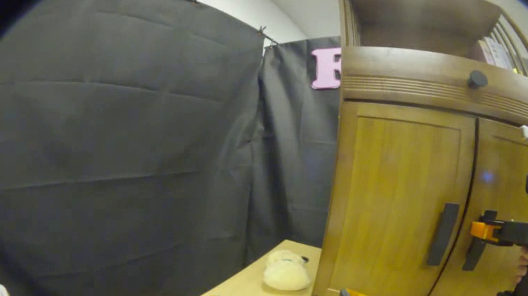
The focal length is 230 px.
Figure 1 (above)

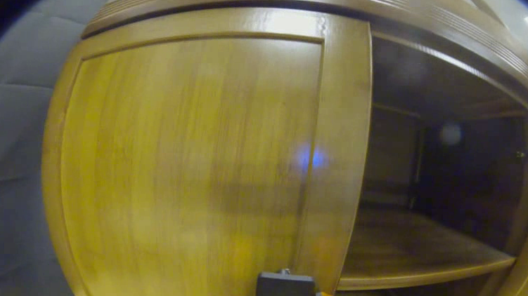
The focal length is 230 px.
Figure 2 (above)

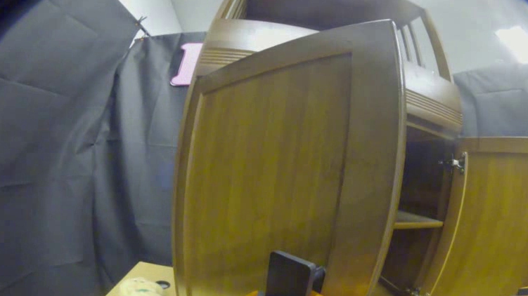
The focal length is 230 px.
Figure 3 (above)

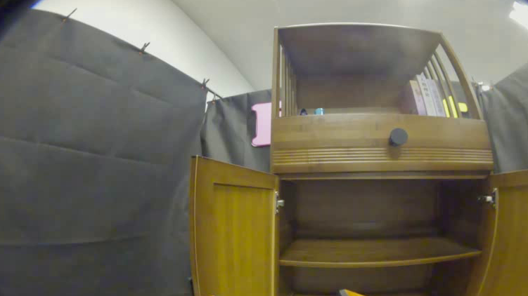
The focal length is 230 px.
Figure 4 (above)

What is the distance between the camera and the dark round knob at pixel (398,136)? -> 0.42 meters
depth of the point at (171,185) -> 1.15 meters
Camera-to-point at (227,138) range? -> 1.49 meters
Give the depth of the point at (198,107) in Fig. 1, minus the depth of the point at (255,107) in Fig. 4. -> -0.38 meters
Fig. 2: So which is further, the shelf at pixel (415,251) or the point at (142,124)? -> The shelf at pixel (415,251)
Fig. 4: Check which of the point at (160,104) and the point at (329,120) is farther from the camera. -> The point at (160,104)
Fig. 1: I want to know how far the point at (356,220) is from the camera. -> 0.38 meters
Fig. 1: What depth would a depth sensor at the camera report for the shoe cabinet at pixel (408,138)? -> 0.34 meters
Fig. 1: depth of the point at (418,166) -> 0.33 meters
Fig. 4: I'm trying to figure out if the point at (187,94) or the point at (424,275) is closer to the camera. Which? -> The point at (424,275)
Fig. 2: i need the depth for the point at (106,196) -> 0.13 meters
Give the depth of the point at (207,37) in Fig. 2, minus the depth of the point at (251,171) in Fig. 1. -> -1.30 meters
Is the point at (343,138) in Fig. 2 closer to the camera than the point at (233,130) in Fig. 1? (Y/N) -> Y
